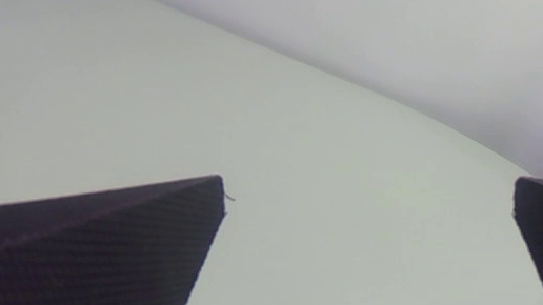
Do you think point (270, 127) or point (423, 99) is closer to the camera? point (270, 127)
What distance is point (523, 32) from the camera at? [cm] 72.1cm
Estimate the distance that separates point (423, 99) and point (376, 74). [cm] 9.6cm
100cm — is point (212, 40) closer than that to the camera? yep
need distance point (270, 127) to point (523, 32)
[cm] 48.9cm
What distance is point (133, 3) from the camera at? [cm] 73.9cm
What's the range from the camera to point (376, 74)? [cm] 80.3cm
